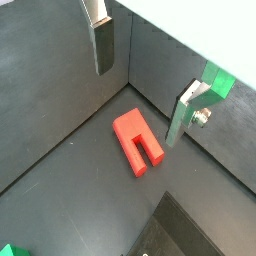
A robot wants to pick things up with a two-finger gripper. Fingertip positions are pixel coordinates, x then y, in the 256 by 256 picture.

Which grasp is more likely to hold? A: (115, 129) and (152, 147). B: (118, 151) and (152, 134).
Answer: B

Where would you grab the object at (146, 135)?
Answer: [[116, 150], [149, 126]]

